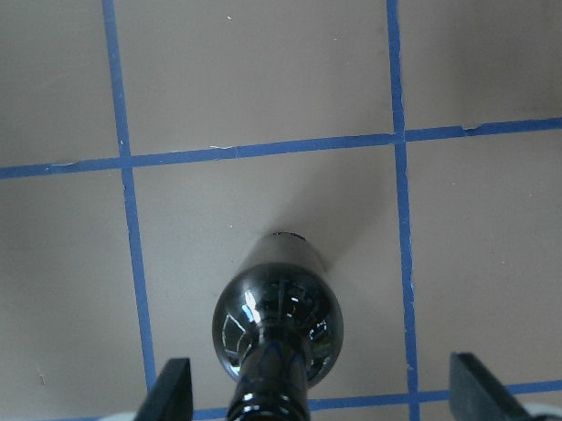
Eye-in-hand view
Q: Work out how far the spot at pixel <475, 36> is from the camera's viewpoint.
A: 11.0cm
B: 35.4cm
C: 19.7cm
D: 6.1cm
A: B: 35.4cm
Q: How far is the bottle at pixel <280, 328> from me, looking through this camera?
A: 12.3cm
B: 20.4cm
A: B: 20.4cm
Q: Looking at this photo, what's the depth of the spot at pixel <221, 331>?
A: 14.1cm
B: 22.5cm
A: B: 22.5cm
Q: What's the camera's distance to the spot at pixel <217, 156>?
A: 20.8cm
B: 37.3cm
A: B: 37.3cm
